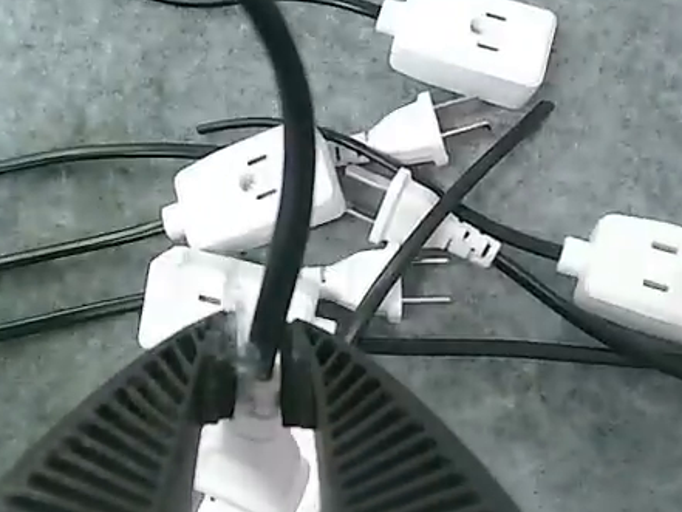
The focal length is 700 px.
[request] Any idea how far the corded white socket block at pixel [260, 189] is from the white two-prong plug at pixel [254, 461]?
(a) 2.2 inches (b) 3.9 inches (c) 6.9 inches
[reply] (b)
[request] Depth of the white two-prong plug at pixel [254, 461] from the viewer?
(a) 5.2 inches (b) 9.8 inches (c) 18.7 inches
[reply] (a)
[request] how much behind point [283, 280] is the corded white socket block at pixel [260, 189]
(a) 2.0 inches (b) 1.1 inches (c) 3.4 inches (d) 0.6 inches
[reply] (c)
[request] Of the wide white socket block at pixel [675, 283] and point [441, 93], which is a longer way from the camera?
(a) point [441, 93] (b) the wide white socket block at pixel [675, 283]
[reply] (a)
[request] For this image, determine the depth of point [405, 412].
(a) 4.1 inches (b) 6.3 inches (c) 9.7 inches
[reply] (a)
[request] Please compute the straight-line distance between point [441, 93] and point [283, 280].
(a) 5.5 inches (b) 0.9 inches (c) 3.0 inches (d) 1.6 inches
[reply] (a)
[request] For the log: distance between point [619, 54] and the wide white socket block at pixel [675, 283]?
(a) 9.4 inches (b) 3.4 inches (c) 15.7 inches (d) 5.7 inches
[reply] (b)
[request] I want to know how far point [619, 54] is from the camera.
(a) 13.7 inches (b) 9.7 inches
[reply] (b)
